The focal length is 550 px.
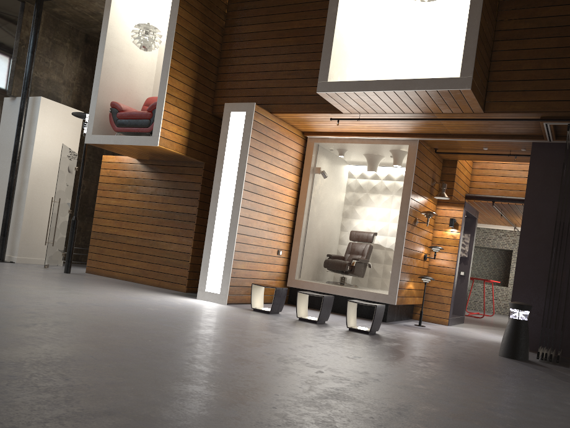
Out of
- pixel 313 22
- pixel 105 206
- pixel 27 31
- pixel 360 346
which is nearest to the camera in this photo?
pixel 360 346

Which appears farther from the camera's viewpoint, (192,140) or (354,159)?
(354,159)

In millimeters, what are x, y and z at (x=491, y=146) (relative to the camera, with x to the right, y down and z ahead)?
(3326, -1081, 8925)

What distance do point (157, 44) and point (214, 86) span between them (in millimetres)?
1111

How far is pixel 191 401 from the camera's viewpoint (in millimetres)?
2919

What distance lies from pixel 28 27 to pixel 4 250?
4455 mm

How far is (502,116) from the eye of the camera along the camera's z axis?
7.30 meters

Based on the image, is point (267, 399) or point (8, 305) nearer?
point (267, 399)

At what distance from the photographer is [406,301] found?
364 inches

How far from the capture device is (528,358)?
6.60 metres

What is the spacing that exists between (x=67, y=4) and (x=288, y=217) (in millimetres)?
6069

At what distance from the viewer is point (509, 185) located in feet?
36.5

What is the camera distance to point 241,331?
225 inches

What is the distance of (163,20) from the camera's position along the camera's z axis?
10307 mm

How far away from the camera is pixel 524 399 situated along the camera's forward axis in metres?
4.24

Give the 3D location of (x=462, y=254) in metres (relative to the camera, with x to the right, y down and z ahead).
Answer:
(3.65, 0.82, 11.23)

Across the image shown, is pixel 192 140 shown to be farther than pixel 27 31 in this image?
No

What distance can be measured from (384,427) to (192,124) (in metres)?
6.93

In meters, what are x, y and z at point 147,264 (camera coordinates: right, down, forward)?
(-2.44, 0.90, 9.70)

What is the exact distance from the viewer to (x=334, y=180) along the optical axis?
10.7 meters

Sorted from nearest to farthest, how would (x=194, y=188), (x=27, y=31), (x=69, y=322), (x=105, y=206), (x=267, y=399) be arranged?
1. (x=267, y=399)
2. (x=69, y=322)
3. (x=194, y=188)
4. (x=105, y=206)
5. (x=27, y=31)

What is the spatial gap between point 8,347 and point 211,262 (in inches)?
193

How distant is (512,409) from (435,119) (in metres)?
4.67
